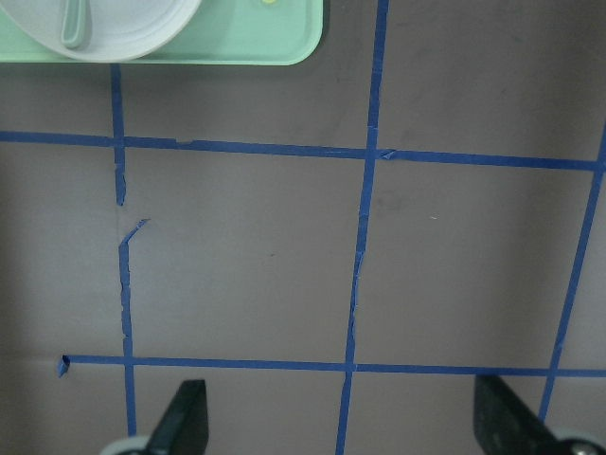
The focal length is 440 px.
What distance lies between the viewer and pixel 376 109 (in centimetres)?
42.4

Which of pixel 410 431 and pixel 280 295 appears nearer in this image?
pixel 280 295

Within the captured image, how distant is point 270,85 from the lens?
0.414 m

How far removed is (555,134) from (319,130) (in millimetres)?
235

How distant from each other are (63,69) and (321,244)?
295 mm

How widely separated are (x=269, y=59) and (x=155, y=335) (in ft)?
1.021

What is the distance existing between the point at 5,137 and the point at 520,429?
1.566 ft

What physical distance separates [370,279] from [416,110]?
0.179m

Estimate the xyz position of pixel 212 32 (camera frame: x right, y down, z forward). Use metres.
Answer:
(-0.083, -0.178, 0.399)

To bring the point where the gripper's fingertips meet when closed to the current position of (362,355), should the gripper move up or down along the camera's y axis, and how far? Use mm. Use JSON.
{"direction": "down", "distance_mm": 86}

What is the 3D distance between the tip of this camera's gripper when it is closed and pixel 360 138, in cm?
31.0

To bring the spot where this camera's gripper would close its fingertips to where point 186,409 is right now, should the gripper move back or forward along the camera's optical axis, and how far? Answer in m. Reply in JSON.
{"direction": "back", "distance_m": 0.036}

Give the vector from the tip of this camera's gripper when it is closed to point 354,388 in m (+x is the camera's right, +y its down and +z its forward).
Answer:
(0.046, 0.126, 0.348)

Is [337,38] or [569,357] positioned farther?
[569,357]

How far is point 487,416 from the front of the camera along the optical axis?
0.443 ft

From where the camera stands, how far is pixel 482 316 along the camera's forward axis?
1.605 feet

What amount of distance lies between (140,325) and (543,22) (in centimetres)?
50.4

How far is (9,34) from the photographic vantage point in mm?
394

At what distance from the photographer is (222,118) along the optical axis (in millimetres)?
421

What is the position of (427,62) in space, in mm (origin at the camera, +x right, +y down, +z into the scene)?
(116, -157, 413)

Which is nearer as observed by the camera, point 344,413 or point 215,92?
point 215,92

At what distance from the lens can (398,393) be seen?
0.513 meters

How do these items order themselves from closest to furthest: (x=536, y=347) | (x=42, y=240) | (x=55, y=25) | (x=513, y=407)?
(x=513, y=407) < (x=55, y=25) < (x=42, y=240) < (x=536, y=347)

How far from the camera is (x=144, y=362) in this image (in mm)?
489

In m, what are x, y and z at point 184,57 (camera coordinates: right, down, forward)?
(-0.110, -0.158, 0.404)

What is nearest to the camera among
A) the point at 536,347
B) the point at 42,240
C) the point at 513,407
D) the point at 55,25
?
the point at 513,407

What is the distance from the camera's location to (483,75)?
1.372 feet
